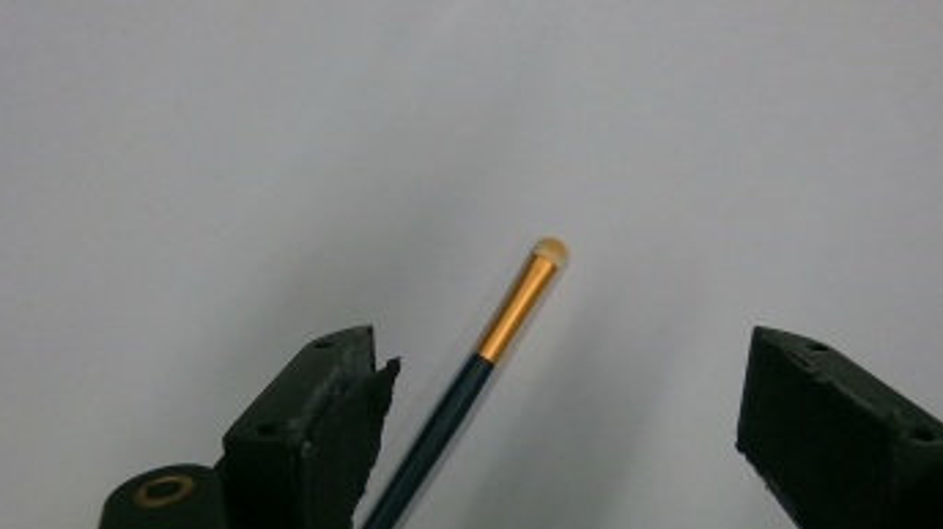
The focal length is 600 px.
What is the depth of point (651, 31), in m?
0.207
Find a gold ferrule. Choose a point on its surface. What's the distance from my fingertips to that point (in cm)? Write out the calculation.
Where the fingertips would meet: at (560, 368), depth ≈ 11.4 cm
Gold ferrule: at (546, 256), depth ≈ 18.4 cm
Ahead = object depth − fingertip depth = 18.4 − 11.4 = 7.0 cm
Right of the fingertips ≈ 0.2 cm
Down from the fingertips ≈ -3.0 cm
Total distance = √(ahead² + right² + down²) = √(7.0² + 0.2² + (-3.0)²) = 7.6 cm
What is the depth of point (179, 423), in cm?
17.5
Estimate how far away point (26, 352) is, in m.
0.182
